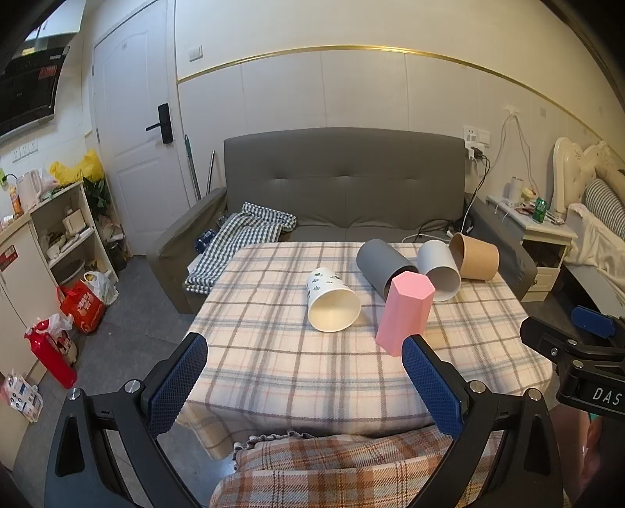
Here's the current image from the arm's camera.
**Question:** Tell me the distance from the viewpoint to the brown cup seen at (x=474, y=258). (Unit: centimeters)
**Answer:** 34.8 centimeters

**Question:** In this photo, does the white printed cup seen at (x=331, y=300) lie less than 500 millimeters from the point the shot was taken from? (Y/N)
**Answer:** Y

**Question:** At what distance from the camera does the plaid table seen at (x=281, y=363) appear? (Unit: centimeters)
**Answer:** 28.9 centimeters

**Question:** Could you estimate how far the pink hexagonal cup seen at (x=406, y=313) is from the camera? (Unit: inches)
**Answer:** 9.8 inches

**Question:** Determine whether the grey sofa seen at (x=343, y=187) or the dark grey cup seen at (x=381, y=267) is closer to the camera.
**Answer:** the dark grey cup

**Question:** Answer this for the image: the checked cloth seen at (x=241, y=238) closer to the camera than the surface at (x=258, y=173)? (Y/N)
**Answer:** Y

